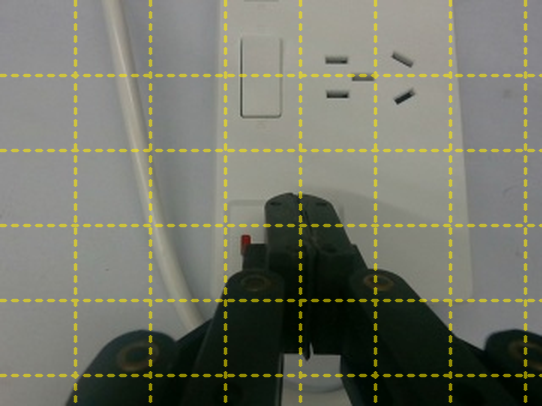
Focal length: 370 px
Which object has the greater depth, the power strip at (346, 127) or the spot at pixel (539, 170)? the spot at pixel (539, 170)
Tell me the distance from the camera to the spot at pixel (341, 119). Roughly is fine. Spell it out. twelve centimetres
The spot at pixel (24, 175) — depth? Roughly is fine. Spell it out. fourteen centimetres
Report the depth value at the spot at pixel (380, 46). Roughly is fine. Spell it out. thirteen centimetres
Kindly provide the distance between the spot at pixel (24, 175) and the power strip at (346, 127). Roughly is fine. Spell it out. twelve centimetres
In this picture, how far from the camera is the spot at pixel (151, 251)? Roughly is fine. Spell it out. fourteen centimetres
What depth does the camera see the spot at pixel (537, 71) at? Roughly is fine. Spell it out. sixteen centimetres
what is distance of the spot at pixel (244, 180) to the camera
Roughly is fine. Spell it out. twelve centimetres
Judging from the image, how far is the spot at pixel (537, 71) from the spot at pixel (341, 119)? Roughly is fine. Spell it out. ten centimetres
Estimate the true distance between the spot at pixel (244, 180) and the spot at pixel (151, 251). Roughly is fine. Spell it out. five centimetres
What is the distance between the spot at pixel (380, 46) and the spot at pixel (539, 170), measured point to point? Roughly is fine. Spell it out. eight centimetres
